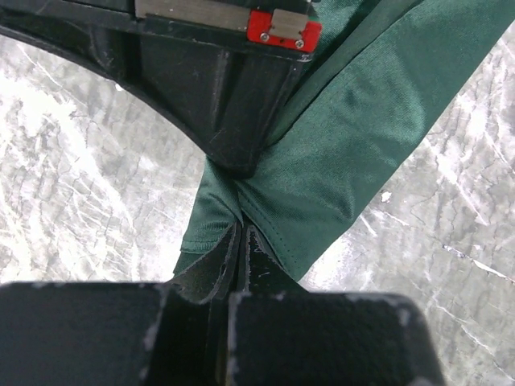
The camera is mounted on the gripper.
Lateral offset, tool tip to the cloth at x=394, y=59? A rough figure will do. Say it as you would aloud. -> Right seven centimetres
How far is the cloth from where the picture was taken? A rough figure will do. Say it as you would aloud. -> Fifteen centimetres
